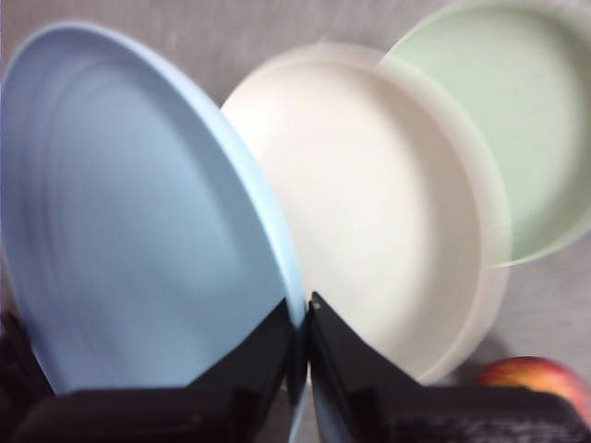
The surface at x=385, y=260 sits 0.249 m from the camera.
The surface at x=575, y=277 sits 0.419 m from the camera.
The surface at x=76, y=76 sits 0.164 m from the camera.
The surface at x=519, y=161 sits 0.330 m from the camera.
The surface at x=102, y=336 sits 0.207 m from the camera.
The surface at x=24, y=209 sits 0.211 m from the camera.
